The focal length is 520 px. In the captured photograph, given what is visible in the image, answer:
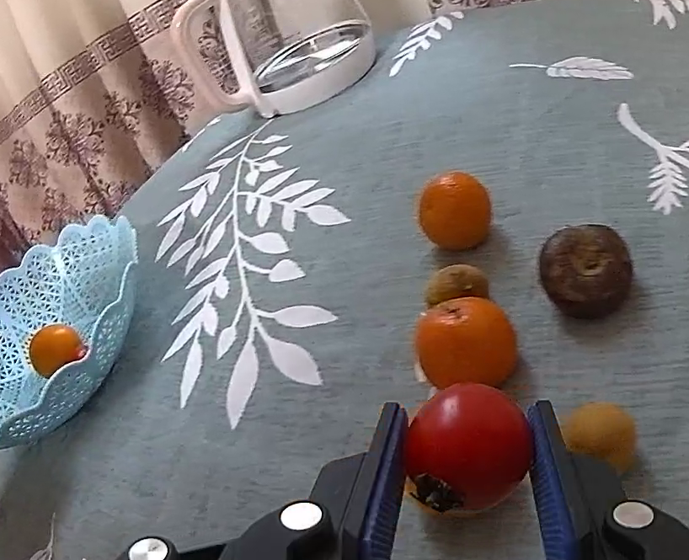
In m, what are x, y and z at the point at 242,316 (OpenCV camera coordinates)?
(-0.061, 0.021, 0.302)

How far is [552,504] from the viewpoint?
77 millimetres

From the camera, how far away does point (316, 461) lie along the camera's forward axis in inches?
8.16

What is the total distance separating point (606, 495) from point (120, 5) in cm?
92.8

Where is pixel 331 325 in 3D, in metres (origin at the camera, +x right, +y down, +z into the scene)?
(-0.007, 0.023, 0.263)

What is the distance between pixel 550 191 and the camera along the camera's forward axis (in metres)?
0.261

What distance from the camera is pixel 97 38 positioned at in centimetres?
73.9

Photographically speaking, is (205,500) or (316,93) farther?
(316,93)

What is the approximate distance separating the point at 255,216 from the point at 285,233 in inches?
1.88

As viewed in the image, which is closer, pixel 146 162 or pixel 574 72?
pixel 574 72

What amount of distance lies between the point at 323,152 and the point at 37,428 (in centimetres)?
28.8

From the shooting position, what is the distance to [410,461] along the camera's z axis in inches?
4.17

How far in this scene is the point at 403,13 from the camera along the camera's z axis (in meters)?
0.646

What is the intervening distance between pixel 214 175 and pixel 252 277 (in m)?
0.179

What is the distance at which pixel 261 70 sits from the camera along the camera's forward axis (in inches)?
20.63

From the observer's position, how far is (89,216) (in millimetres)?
1113

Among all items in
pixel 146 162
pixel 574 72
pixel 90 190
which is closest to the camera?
pixel 574 72
